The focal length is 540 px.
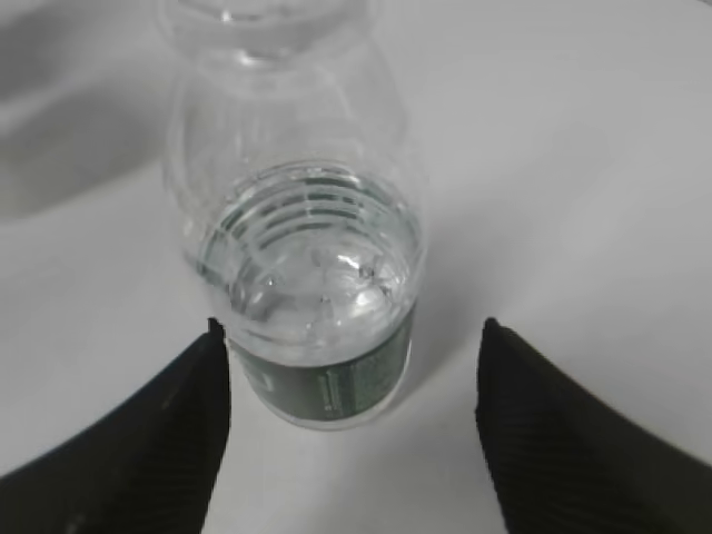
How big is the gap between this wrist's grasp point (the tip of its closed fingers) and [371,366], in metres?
0.029

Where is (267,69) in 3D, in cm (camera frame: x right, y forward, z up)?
(-5.1, 30.6, 9.9)

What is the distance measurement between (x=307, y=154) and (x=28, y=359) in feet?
0.490

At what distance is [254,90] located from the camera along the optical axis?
29.7 centimetres

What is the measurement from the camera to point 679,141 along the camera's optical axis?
27.6cm

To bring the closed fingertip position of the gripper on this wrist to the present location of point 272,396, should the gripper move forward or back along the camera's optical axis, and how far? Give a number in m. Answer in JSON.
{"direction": "forward", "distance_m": 0.047}

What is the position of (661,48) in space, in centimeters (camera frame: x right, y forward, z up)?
(17.2, 31.2, 11.3)

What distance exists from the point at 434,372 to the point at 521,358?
0.379 ft

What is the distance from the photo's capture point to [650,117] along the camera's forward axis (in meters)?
0.285

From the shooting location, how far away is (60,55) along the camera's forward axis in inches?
12.37

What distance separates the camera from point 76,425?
0.202 m

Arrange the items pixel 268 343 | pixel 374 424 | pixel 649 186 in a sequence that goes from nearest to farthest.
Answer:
pixel 268 343, pixel 374 424, pixel 649 186

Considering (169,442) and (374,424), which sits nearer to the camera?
(169,442)

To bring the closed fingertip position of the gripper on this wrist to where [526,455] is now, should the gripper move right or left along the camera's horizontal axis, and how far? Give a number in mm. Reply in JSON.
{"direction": "right", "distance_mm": 30}

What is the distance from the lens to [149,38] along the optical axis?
322 millimetres

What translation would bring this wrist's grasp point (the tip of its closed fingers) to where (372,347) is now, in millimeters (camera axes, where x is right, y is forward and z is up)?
(5, 18, 0)

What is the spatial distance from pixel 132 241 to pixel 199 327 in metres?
0.055

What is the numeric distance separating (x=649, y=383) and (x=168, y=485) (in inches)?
7.42

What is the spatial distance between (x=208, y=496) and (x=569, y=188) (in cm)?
21.5

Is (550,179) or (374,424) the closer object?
(374,424)

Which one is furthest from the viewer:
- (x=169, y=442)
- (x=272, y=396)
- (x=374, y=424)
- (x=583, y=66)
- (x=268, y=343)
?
(x=583, y=66)

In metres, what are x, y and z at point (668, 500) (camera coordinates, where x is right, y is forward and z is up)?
(0.035, 0.061, -0.028)

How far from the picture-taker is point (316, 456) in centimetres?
19.6

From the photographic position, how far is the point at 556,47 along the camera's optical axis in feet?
1.032

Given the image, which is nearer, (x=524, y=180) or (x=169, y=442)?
(x=169, y=442)

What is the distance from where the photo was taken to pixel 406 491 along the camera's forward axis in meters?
0.190

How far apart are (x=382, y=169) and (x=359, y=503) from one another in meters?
0.149
